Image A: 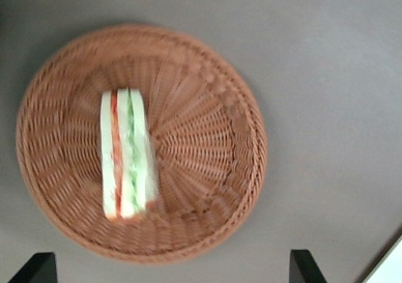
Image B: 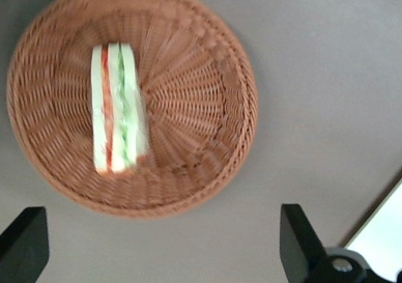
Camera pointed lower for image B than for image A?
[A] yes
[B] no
[A]
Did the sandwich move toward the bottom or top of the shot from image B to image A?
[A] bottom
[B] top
[A]
